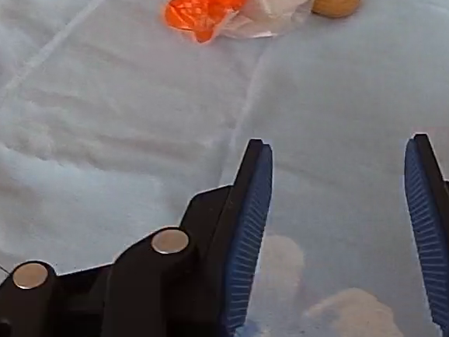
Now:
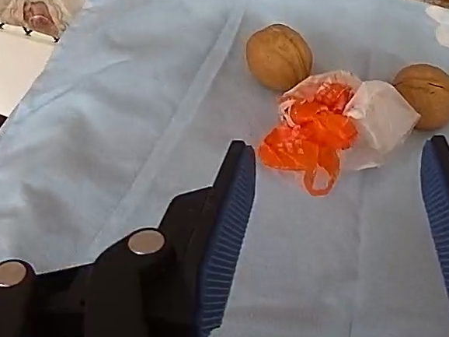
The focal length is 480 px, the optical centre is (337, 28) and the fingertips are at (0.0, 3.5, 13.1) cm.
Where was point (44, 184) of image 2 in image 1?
out of view
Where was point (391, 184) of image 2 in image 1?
[285, 54]
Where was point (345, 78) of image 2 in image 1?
out of view
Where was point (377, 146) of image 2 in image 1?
[269, 12]
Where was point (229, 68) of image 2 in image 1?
out of view
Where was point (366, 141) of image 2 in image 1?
[257, 5]
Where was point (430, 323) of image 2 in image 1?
[301, 179]
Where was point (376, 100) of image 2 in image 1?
out of view
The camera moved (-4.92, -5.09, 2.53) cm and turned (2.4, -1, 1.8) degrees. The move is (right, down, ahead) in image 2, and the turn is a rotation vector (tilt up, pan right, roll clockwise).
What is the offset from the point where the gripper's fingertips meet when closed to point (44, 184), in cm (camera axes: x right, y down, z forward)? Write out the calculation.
Match in image 1: out of view, so can't triangulate
Depth ≈ 16.8 cm
Right of the camera ≈ -12.4 cm
Down from the camera ≈ 6.6 cm
Offset = (right, down, depth) − fingertips = (-12.4, 6.6, 16.8) − (0.0, 3.5, 13.1) = (-12.4, 3.1, 3.7) cm
Between the fingers? no
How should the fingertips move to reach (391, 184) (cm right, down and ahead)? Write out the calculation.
Match in image 1: (285, 54)
Lens distortion: small
With the camera's turn undone = (285, 54) rotated by (-2.4, 1, -1.8) degrees = (294, 76)
Disparity in y = 76 − 184 = -108 px
Pixels from centre = 76 − 28 = 48 px
Depth = (focal length × move down − pixels from centre × move ahead) / disparity = (480 × (-5.09) − 48 × 2.53) / (-108) = (-2443.2 − 121.44) / (-108) = -2564.64 / (-108) = 23.7 cm
Right of the camera ≈ 2.8 cm
Down from the camera ≈ 8.0 cm
Offset = (right, down, depth) − fingertips = (2.8, 8.0, 23.7) − (0.0, 3.5, 13.1) = (2.8, 4.5, 10.6) cm
Between the fingers? no
